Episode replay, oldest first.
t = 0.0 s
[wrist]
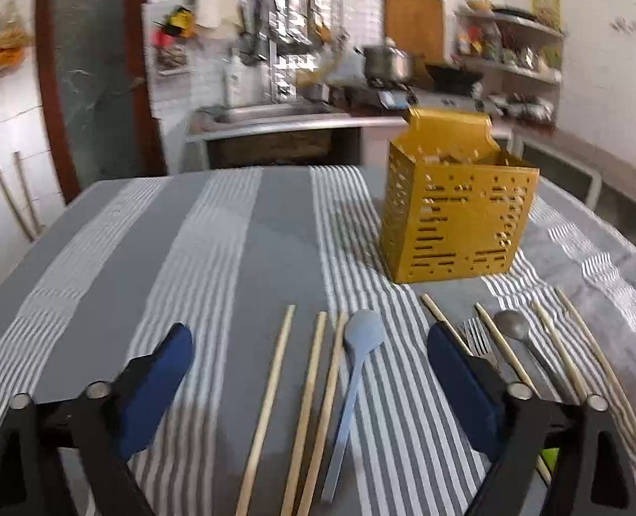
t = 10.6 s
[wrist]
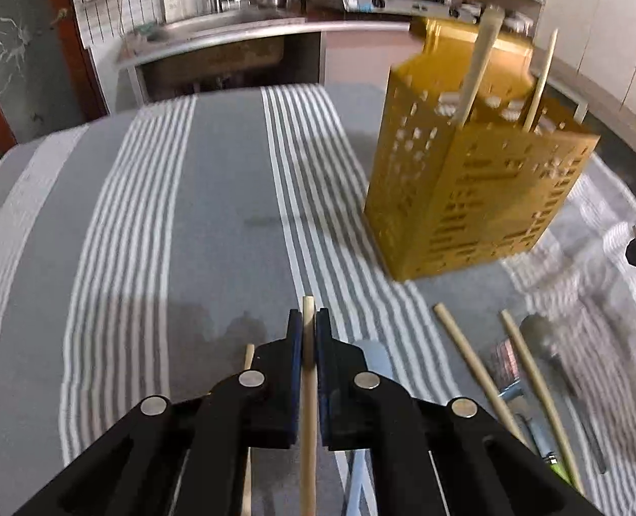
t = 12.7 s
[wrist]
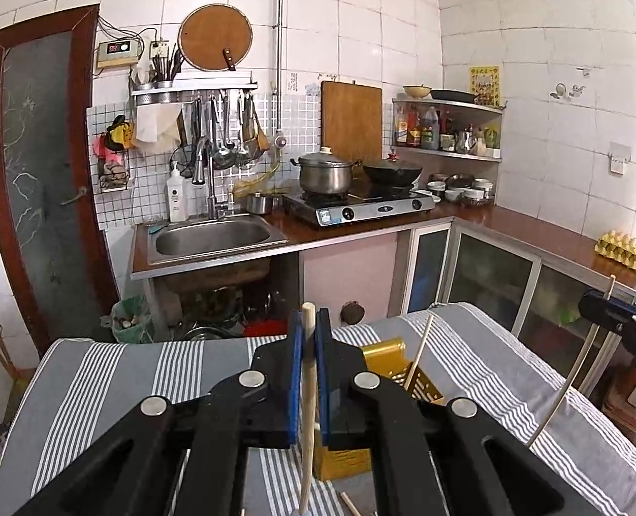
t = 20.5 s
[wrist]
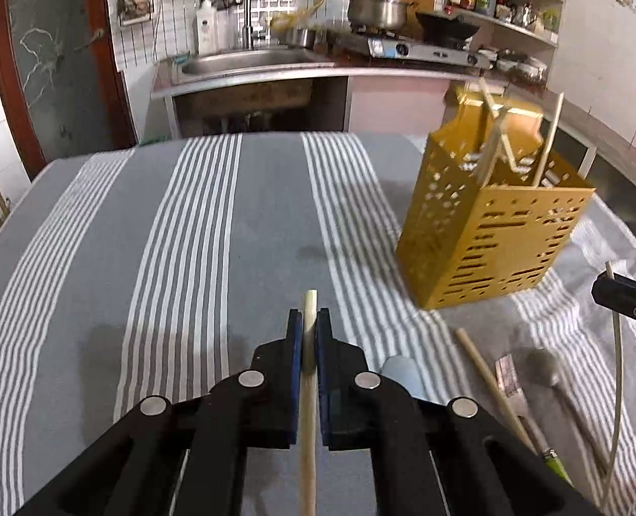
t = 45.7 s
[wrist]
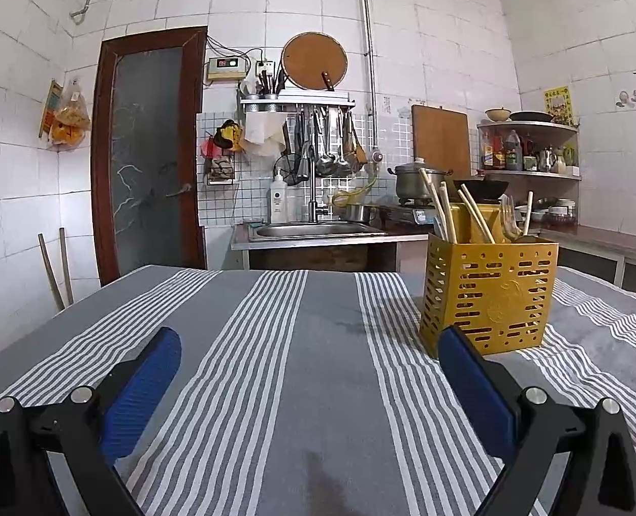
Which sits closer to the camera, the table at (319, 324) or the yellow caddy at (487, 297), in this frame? The yellow caddy.
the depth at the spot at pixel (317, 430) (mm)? 213 millimetres.
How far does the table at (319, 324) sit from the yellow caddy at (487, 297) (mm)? 211 millimetres.
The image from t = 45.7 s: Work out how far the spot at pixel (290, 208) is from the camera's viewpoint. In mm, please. 1570 millimetres.
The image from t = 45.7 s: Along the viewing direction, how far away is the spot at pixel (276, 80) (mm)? 1438 millimetres.
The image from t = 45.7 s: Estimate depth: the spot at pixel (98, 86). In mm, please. 1227 millimetres.
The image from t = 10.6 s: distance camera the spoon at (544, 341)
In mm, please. 191 millimetres.
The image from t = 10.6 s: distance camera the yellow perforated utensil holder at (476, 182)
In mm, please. 154 millimetres.
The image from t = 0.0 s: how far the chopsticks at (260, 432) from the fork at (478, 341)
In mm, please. 195 millimetres.
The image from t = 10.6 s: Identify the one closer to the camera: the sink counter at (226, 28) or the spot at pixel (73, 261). The spot at pixel (73, 261).
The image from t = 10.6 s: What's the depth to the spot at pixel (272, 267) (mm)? 223 millimetres.
